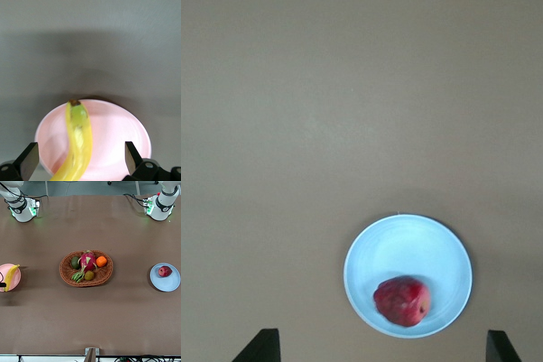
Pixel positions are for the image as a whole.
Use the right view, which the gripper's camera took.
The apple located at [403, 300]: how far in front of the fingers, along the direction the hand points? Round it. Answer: 34 centimeters
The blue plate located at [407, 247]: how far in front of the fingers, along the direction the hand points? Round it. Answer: 39 centimeters
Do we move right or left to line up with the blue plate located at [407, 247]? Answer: Right
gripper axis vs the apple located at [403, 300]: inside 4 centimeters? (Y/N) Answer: N
